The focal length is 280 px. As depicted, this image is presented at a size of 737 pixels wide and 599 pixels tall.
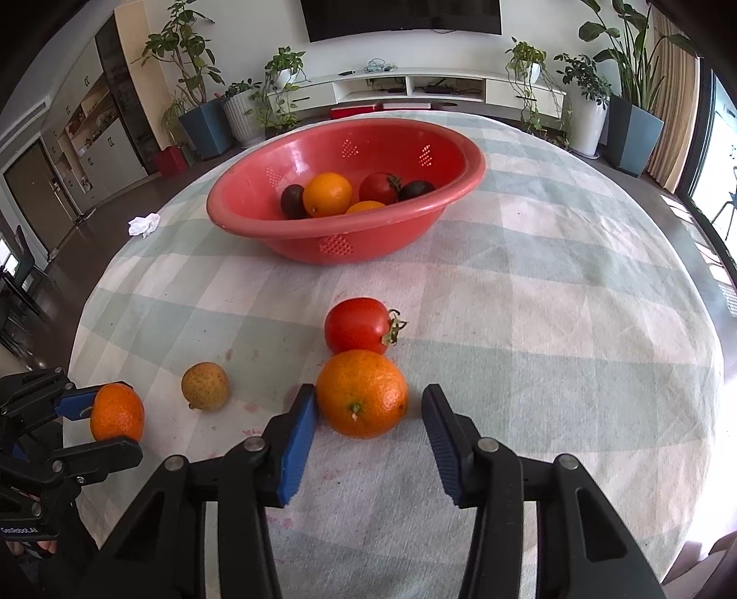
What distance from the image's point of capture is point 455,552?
0.084 meters

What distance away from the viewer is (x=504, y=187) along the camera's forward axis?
0.728 ft

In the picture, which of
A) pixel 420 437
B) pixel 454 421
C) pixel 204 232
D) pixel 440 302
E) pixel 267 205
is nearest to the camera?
pixel 454 421

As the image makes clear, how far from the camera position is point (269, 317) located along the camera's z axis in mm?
169

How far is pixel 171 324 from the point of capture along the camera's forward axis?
17.9 centimetres

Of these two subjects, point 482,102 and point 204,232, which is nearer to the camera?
point 204,232

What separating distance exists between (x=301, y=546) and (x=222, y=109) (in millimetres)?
2678

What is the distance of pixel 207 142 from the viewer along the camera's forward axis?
1762 mm

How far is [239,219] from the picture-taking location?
0.131 m

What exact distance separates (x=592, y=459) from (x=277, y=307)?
0.199 meters

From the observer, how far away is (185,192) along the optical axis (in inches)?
13.04

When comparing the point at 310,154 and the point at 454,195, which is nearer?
the point at 454,195

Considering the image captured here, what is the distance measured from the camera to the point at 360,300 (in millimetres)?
133

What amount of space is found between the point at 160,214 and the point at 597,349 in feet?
1.636

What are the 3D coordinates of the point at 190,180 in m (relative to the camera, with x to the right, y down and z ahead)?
(-1.463, -1.142, 1.752)

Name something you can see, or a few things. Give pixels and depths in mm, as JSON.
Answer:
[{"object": "checked-cloth worktop", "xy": [552, 300], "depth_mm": 145}, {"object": "orange", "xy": [362, 393], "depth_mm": 103}, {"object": "tomato", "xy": [357, 325], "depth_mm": 126}, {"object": "small yellowish-brown speckled fruit", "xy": [205, 386], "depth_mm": 124}, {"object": "crumpled white tissue", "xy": [143, 225], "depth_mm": 264}]

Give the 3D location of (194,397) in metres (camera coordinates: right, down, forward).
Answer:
(-0.090, 0.040, 0.122)

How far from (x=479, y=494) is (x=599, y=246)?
0.219 meters
